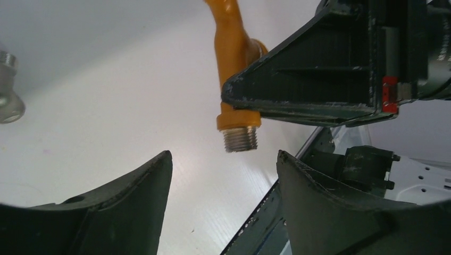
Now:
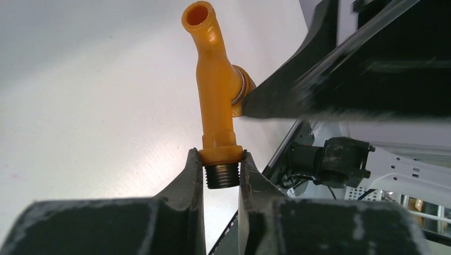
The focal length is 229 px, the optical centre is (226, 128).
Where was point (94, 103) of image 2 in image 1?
[123, 89]
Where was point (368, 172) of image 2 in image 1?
[392, 183]
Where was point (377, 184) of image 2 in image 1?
[404, 196]
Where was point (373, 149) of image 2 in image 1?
[398, 158]
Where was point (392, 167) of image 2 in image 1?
[420, 177]
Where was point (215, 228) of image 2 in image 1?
[229, 227]
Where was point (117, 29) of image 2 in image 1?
[151, 20]
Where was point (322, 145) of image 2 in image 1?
[343, 153]
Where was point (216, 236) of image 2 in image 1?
[230, 238]
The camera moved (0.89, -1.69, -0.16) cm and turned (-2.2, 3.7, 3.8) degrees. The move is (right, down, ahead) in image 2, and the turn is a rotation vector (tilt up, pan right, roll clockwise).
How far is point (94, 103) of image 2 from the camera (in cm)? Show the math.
Same point in image 1: (123, 89)
Lens distortion: small
With the camera's turn undone = (123, 89) rotated by (2.2, -3.7, -3.8) degrees = (101, 86)
Parallax in y = 86 - 103 = -17 px
Pixels from centre = 86 - 128 = -42 px
Depth = (focal length · move down - pixels from centre · move ahead) / parallax = (229 · (-1.69) - (-42) · (-0.16)) / (-17) = (-387.01 - 6.72) / (-17) = -393.73 / (-17) = 23.2 cm
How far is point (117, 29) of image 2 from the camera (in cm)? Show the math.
Same point in image 1: (151, 20)
Lens distortion: small
With the camera's turn undone = (151, 20) rotated by (2.2, -3.7, -3.8) degrees = (125, 12)
Parallax in y = 12 - 29 = -17 px
Pixels from centre = 12 - 128 = -116 px
Depth = (focal length · move down - pixels from centre · move ahead) / parallax = (229 · (-1.69) - (-116) · (-0.16)) / (-17) = (-387.01 - 18.56) / (-17) = -405.57 / (-17) = 23.9 cm
